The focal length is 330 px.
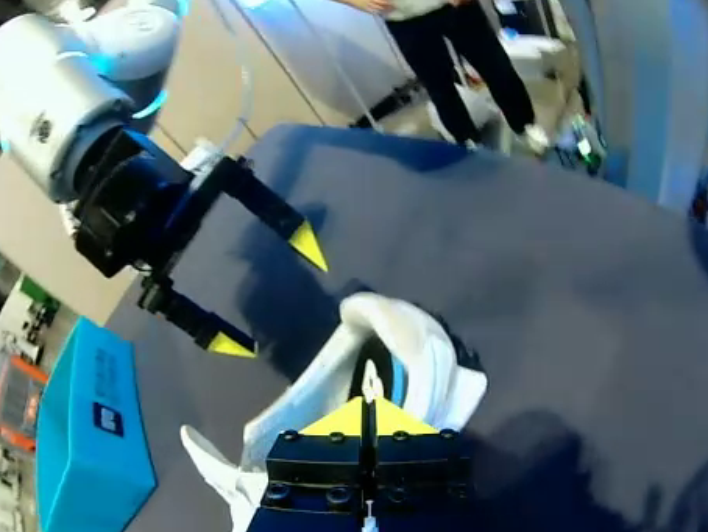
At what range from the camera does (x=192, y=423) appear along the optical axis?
36.6 cm

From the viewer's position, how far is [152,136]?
1667 millimetres

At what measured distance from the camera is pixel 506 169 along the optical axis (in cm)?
34.4

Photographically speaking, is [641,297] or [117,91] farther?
[641,297]

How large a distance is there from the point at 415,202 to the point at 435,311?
153 millimetres

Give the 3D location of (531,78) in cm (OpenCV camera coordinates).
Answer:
(114.9, -125.0, 169.3)

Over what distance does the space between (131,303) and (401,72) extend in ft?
7.805

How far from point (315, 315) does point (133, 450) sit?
1.189ft

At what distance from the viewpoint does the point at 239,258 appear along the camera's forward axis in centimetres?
52.9

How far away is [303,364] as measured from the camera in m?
0.332

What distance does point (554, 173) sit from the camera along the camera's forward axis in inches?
11.97

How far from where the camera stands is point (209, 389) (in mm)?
386

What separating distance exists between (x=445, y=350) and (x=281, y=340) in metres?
0.231

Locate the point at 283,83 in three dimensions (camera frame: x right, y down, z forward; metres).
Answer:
(-0.453, -1.136, 1.802)

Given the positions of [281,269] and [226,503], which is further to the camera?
[281,269]

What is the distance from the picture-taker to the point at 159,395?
0.439 m

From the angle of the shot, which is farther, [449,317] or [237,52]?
[237,52]

